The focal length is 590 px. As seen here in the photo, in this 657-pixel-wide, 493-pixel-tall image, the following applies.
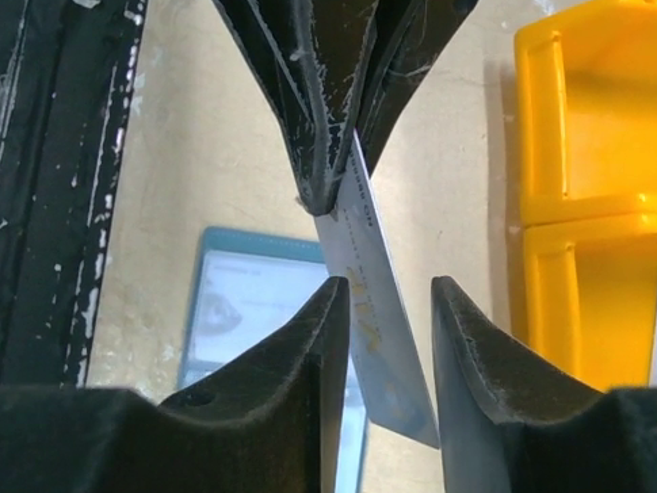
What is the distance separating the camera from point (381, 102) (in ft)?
0.466

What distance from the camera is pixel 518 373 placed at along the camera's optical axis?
0.083 metres

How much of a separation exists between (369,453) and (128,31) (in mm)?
275

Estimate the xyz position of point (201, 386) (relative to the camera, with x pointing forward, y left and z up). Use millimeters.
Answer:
(82, 17, -19)

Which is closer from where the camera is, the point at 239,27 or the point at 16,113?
the point at 239,27

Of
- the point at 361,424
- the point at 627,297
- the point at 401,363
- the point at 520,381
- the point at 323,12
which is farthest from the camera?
the point at 627,297

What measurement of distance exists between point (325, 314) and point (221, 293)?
22.0 cm

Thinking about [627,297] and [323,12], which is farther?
[627,297]

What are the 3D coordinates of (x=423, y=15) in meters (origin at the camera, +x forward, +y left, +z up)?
(0.121, -0.020, 0.049)

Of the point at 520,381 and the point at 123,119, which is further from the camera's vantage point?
the point at 123,119

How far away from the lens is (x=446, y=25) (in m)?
0.126

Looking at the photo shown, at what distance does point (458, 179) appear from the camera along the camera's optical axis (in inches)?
13.72

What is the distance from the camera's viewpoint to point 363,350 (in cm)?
17.2

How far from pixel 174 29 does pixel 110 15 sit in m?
0.035

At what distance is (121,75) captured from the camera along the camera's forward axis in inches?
13.61

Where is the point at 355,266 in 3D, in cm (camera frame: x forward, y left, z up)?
(16.7, -0.8, -0.5)

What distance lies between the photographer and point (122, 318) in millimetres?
328

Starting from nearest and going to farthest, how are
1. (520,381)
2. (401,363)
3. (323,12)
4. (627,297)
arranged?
(520,381), (323,12), (401,363), (627,297)

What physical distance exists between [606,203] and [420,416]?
19.0 cm

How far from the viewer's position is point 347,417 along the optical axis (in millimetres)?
320

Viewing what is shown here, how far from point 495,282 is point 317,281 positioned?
0.343 feet

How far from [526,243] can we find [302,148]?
0.631 ft

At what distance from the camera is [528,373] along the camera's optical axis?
0.083 m
